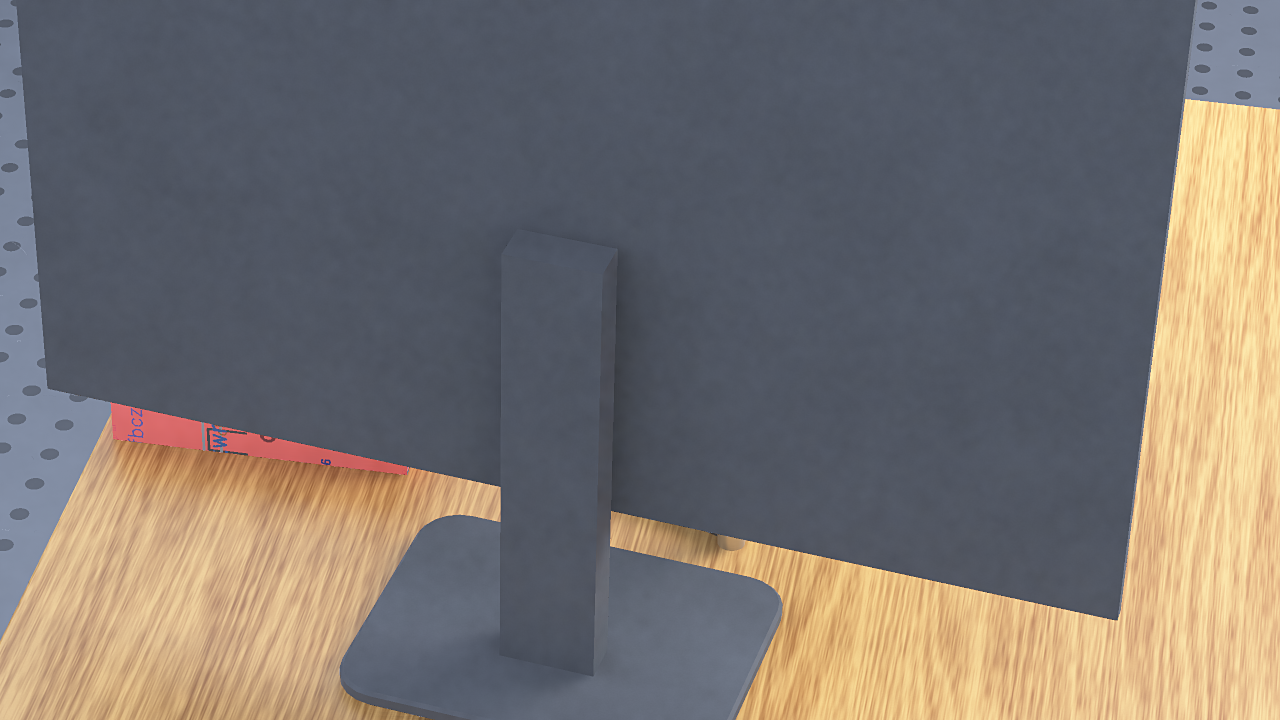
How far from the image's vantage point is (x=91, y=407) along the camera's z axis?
3450mm

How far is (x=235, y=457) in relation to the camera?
2.294 meters

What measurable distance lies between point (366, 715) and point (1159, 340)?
0.607 m

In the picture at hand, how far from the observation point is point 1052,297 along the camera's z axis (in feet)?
6.298

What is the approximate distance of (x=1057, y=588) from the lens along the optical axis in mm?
2022

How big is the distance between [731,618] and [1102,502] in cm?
27.4

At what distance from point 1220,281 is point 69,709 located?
817 mm

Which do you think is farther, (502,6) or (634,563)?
(634,563)

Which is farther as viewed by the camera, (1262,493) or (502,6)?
(1262,493)

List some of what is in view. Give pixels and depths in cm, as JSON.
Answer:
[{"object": "monitor", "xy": [630, 295], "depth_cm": 200.1}]

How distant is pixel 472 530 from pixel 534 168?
32.3 cm

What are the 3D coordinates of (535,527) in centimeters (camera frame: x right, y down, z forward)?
(-5.7, 9.1, 207.5)

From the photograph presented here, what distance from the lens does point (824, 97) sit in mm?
1895

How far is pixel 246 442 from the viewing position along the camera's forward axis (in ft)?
7.510

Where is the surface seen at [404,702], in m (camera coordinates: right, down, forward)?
(-0.129, 0.188, 2.103)

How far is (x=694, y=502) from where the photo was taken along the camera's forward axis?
2.066 metres

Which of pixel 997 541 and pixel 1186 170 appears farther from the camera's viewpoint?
pixel 1186 170

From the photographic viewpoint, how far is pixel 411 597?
85.63 inches
